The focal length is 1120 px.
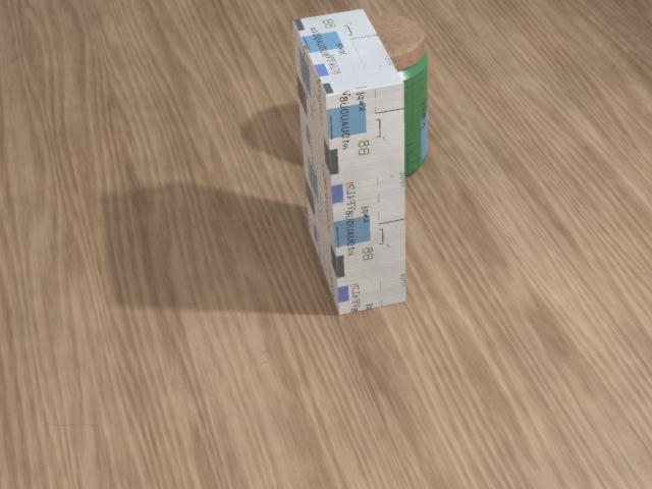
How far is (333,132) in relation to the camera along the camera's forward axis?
0.605 meters

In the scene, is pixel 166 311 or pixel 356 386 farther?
pixel 166 311

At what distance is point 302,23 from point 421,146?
0.557ft

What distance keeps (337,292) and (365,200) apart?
0.071m

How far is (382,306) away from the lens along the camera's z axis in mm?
696

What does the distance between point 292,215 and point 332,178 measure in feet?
0.492

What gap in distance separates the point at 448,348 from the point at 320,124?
0.155 m

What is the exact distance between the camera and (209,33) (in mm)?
973

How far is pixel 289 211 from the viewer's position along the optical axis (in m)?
0.775

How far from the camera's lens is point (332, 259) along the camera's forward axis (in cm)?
67.6

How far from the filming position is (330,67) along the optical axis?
61.0 centimetres

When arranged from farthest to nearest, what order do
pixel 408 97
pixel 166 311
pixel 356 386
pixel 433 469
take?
pixel 408 97 → pixel 166 311 → pixel 356 386 → pixel 433 469

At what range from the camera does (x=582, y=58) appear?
0.908m

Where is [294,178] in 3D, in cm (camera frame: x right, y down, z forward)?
(-2.2, -4.7, 80.4)

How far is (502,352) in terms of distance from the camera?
661 mm

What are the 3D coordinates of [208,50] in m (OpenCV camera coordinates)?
(-0.100, -0.165, 0.950)

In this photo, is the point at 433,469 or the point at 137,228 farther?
the point at 137,228

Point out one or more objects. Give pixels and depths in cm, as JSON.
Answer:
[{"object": "box", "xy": [352, 158], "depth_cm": 61.9}]
